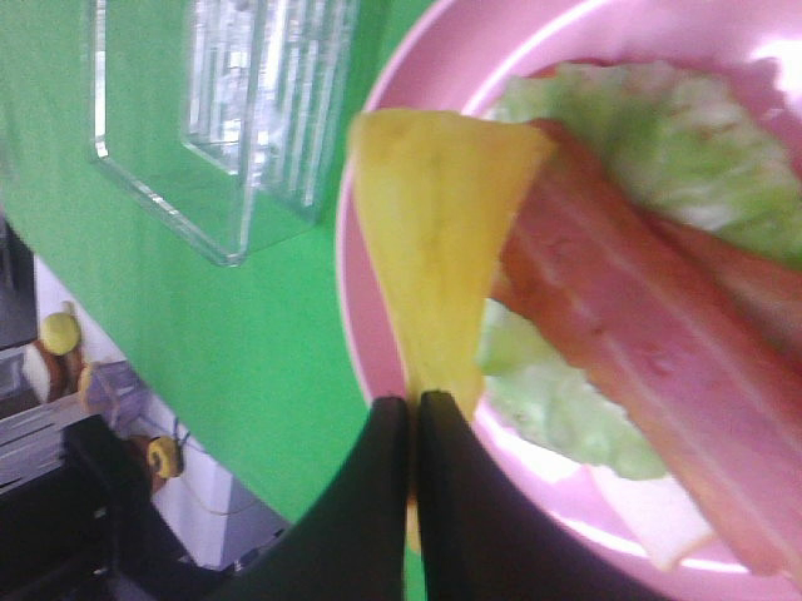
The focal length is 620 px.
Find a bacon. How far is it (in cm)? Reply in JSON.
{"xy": [633, 313], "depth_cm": 15.7}
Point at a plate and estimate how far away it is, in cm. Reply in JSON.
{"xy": [455, 61], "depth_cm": 20.3}
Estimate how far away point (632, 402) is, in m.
0.165
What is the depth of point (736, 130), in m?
0.148
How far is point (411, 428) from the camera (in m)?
0.105
